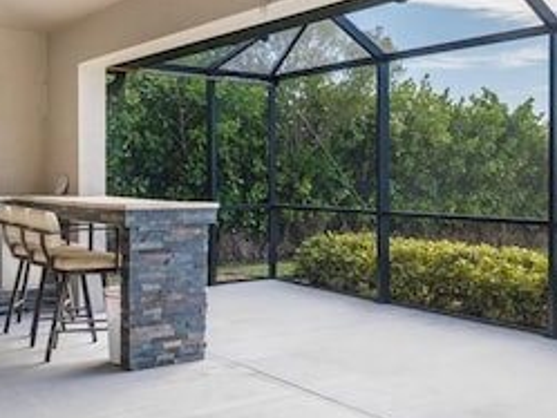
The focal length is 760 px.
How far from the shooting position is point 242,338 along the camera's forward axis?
604cm

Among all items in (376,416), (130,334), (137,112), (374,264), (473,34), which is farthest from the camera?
(137,112)

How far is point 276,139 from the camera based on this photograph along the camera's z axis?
911cm

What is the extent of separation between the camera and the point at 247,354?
5.52 m

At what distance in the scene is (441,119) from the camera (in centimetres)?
785

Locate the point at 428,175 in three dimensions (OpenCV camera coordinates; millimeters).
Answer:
(1558, -351, 7714)

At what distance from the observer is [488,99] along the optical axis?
7.34 m

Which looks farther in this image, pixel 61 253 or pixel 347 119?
pixel 347 119

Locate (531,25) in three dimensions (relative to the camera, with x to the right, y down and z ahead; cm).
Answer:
(195, -143, 564)

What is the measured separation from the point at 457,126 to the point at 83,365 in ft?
14.2

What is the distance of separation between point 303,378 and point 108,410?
1.15 metres

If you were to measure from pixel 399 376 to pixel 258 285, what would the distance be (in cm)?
414

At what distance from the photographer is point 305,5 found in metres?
5.22

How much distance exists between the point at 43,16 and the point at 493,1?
14.4 feet

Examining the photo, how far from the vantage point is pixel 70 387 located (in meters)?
4.84

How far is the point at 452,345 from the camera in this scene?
218 inches

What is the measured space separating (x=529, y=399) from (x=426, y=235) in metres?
3.26

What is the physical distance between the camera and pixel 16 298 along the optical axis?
22.2 feet

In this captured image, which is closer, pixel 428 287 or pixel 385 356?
pixel 385 356

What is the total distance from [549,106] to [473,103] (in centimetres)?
203

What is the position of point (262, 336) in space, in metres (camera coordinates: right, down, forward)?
(-0.10, 1.01, 6.08)

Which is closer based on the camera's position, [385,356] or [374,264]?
[385,356]

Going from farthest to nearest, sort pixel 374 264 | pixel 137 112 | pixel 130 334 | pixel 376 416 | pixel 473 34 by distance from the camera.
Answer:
1. pixel 137 112
2. pixel 374 264
3. pixel 473 34
4. pixel 130 334
5. pixel 376 416
